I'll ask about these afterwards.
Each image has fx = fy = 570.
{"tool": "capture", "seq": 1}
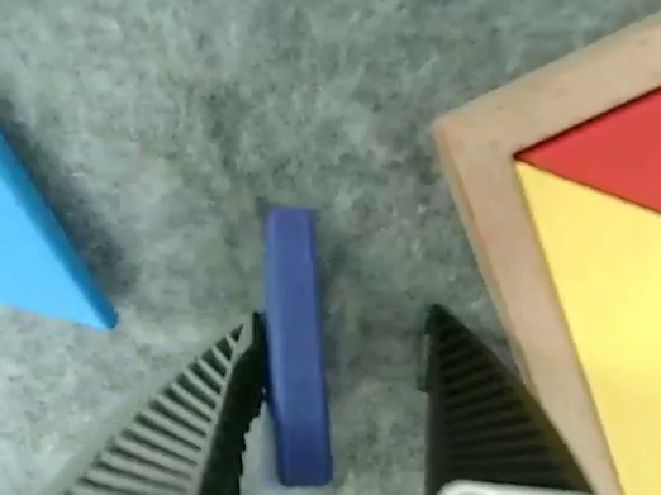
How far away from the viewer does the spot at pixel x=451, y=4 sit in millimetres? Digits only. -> 100
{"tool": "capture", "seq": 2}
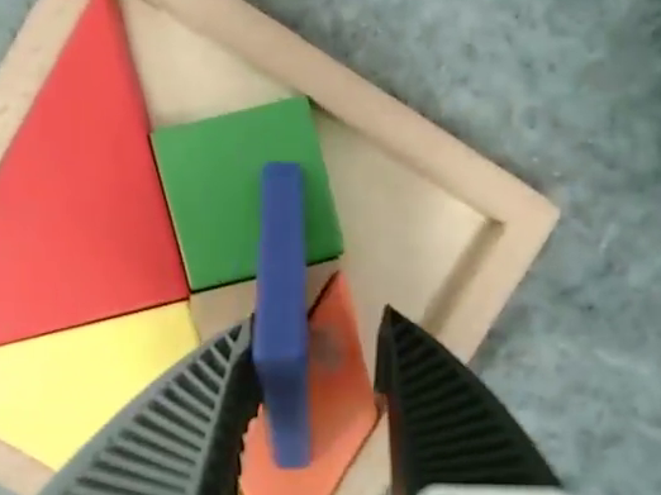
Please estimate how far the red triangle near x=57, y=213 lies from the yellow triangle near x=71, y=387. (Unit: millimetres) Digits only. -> 39
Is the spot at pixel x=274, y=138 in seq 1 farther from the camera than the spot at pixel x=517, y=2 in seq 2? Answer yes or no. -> No.
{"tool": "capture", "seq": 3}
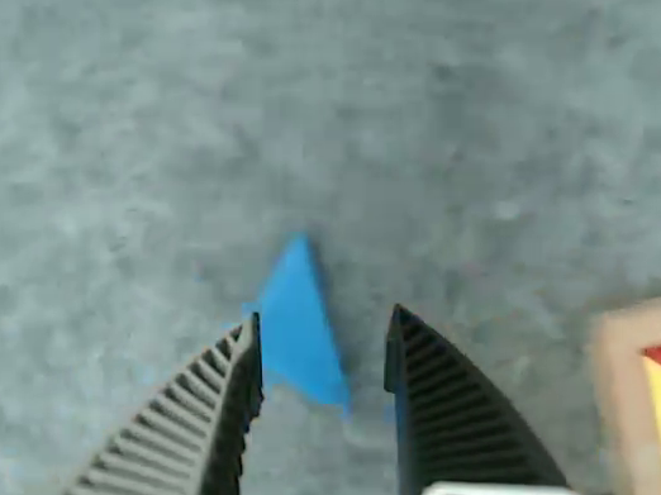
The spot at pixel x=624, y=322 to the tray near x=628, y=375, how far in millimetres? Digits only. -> 14
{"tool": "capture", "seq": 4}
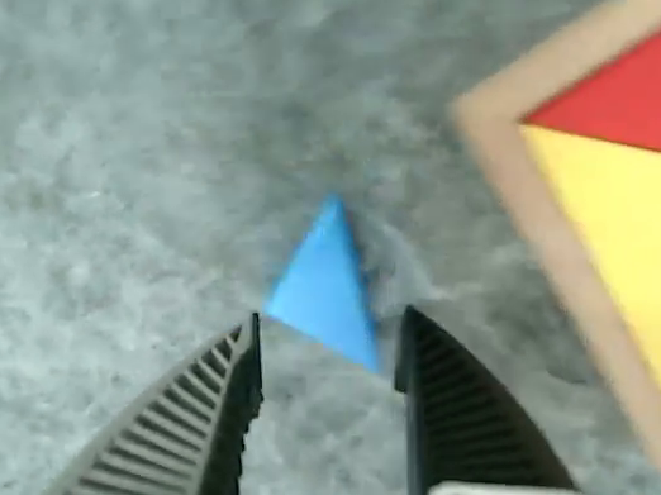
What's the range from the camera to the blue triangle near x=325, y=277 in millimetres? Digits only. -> 140
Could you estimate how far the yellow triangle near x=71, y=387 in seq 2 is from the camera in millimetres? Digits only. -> 127
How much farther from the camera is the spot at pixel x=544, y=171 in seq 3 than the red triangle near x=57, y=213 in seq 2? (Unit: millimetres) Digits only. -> 31
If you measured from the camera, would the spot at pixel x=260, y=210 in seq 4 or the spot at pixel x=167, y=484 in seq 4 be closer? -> spot at pixel x=167, y=484 in seq 4
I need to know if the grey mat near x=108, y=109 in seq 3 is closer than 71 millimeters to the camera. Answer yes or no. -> No.
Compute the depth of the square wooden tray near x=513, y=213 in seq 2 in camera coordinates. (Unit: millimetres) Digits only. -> 130
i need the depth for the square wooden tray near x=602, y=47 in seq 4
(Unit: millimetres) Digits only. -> 123
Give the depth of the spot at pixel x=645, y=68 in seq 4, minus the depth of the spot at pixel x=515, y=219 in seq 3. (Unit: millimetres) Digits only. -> -31
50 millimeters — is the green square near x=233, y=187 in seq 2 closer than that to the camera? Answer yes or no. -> No.
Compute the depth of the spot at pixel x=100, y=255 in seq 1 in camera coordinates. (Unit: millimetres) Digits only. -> 110
